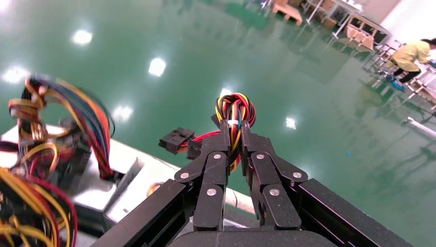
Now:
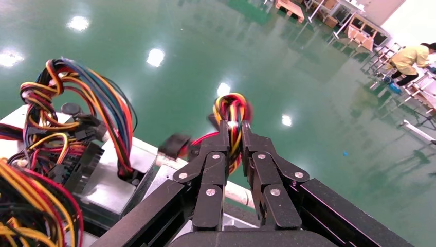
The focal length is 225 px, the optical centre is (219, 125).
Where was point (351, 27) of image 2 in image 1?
[350, 27]
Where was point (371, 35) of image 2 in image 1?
[371, 34]
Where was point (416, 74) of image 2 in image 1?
[418, 71]
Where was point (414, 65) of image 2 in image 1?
[415, 61]
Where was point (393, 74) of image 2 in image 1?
[395, 72]
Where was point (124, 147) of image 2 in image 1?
moved
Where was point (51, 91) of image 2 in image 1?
moved
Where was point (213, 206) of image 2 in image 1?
on the gripper
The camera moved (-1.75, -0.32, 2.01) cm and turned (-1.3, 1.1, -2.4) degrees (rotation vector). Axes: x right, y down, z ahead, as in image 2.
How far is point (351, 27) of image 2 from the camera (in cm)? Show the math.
Match in image 1: (350, 27)
Lens distortion: small
Without the rotation = (350, 27) rotated by (1.3, -1.1, 2.4) degrees = (350, 28)
Disparity in x = 350 - 351 = -1 px, too small to triangulate
Depth: about 525.5 cm
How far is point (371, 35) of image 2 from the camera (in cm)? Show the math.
Match in image 1: (371, 34)
Lens distortion: small
Without the rotation = (371, 34) rotated by (1.3, -1.1, 2.4) degrees = (370, 36)
Disparity in x = 370 - 371 = -1 px, too small to triangulate
Depth: about 525.2 cm
